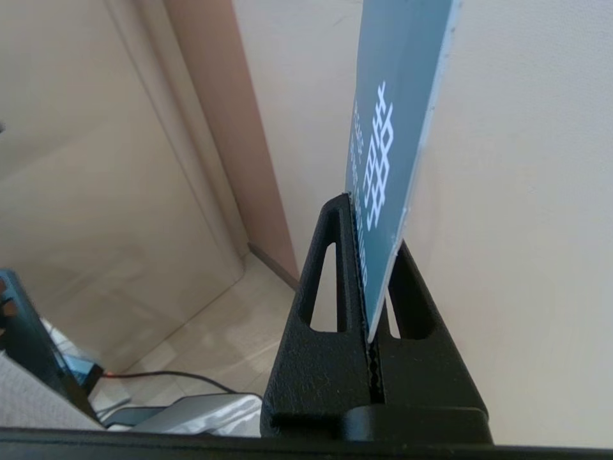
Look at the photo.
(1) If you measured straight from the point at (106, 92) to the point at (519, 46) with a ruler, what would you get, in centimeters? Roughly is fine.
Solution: A string stretched from the point at (106, 92) to the point at (519, 46) would measure 65 centimeters.
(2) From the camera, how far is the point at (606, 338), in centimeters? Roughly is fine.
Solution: The point at (606, 338) lies at roughly 37 centimeters from the camera.
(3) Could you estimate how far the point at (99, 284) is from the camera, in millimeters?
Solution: The point at (99, 284) has a depth from the camera of 849 millimeters.
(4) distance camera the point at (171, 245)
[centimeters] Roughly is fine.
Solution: The point at (171, 245) lies at roughly 94 centimeters from the camera.
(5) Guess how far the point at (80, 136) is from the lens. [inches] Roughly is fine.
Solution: The point at (80, 136) lies at roughly 28 inches from the camera.
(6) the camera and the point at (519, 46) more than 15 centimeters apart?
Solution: Yes.
